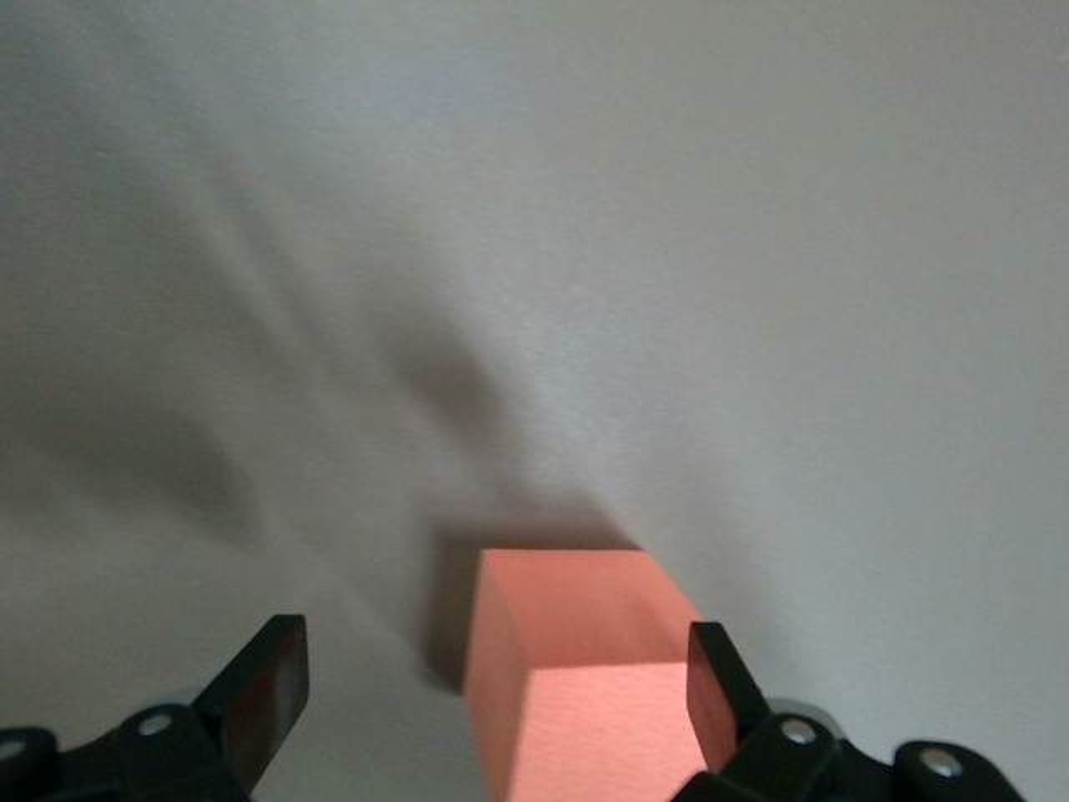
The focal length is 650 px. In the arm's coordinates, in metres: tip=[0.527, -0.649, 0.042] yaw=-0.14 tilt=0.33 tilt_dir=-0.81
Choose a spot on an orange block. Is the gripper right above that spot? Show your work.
Orange block: at (577, 647)
Where the gripper would land: (467, 556)
Error right in the image ≈ 0.021 m
Error up in the image ≈ -0.002 m
Image right, in the arm's axes = (cos(yaw), sin(yaw)) = (cos(-0.14), sin(-0.14)) = (0.990, -0.140)
Image up, in the arm's axes = (-sin(yaw), cos(yaw)) = (0.140, 0.990)
Move = error right × image right + error up × image up = 0.021 × (0.990, -0.140) + (-0.002) × (0.140, 0.990) = (0.021, -0.005) m
Goal = tip + move = (0.527, -0.649) + (0.021, -0.005) = (0.548, -0.654) m
Length of the move = √(0.021² + (-0.005)²) = 0.022 m
Lined up (within 0.02 m)? 0.022 ≥ 0.02, so no
